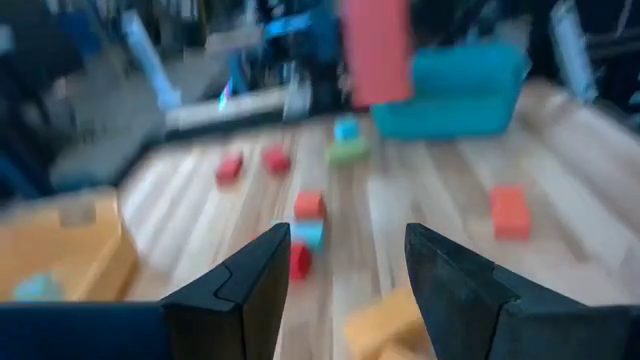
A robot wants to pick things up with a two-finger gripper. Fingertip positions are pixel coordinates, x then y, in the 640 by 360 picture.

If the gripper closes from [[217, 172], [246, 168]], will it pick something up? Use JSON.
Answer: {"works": true}

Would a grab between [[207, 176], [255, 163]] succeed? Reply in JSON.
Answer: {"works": true}

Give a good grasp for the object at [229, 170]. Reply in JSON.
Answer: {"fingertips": [[214, 169], [250, 170]]}

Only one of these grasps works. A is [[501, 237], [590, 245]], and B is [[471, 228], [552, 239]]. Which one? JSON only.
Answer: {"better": "B", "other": "finger_hits_object"}

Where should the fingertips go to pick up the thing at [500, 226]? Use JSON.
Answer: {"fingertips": [[478, 213], [538, 216]]}

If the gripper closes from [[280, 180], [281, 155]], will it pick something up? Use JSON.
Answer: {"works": false, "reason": "finger_hits_object"}

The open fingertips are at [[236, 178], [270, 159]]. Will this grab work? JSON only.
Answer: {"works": false, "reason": "finger_hits_object"}

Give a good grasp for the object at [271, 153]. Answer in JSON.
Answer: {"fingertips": [[260, 168], [290, 154]]}

